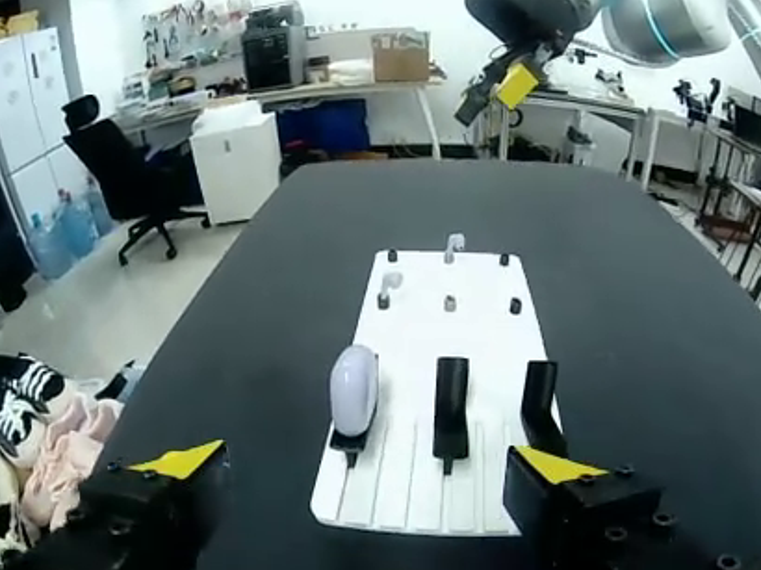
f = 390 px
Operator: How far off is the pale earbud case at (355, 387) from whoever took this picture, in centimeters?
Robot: Maybe 22.1 centimeters.
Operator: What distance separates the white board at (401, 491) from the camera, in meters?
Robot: Somewhere near 0.217 meters.
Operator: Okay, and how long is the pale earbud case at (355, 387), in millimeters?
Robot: It's about 56 millimeters long.
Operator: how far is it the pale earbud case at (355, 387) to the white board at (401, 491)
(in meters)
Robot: Around 0.071 meters.
